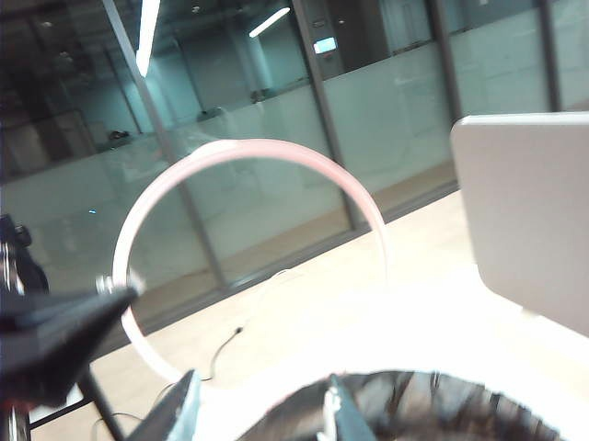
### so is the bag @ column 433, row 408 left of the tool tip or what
no

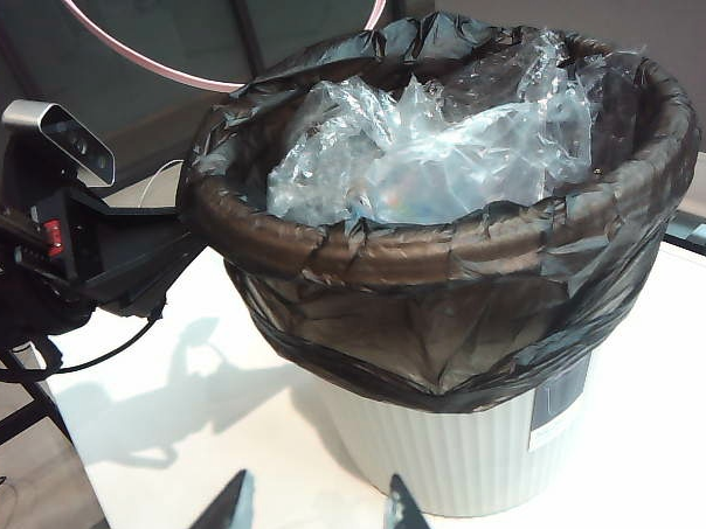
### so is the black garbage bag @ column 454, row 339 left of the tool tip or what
no

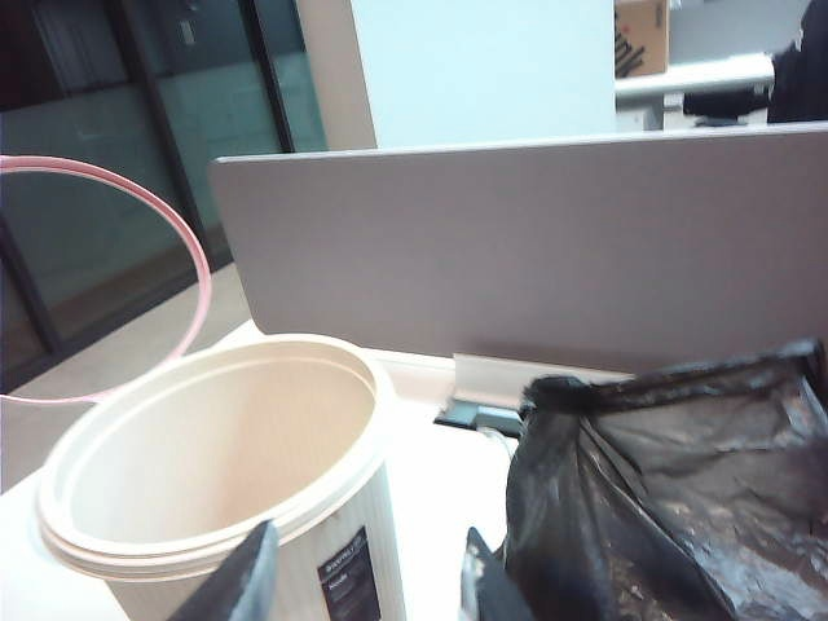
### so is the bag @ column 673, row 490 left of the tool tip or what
no

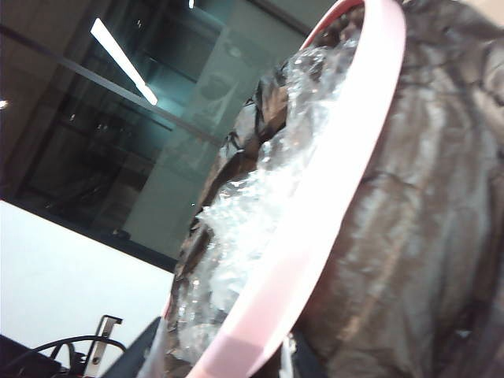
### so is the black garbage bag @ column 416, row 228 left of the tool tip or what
no

